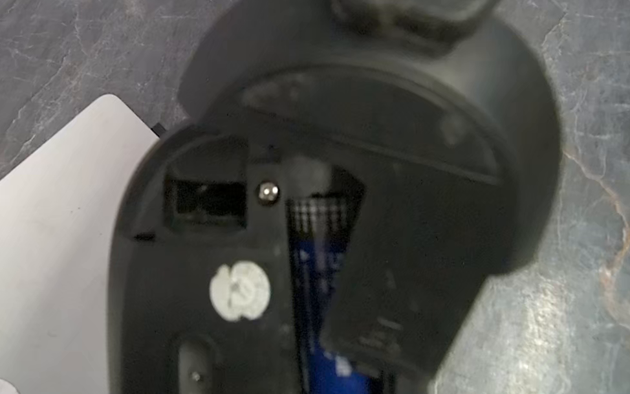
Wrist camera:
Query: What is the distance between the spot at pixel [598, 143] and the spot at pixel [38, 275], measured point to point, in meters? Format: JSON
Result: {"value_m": 0.337}
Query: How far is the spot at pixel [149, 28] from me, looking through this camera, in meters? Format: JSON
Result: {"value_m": 0.310}
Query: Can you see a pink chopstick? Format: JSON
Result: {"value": false}
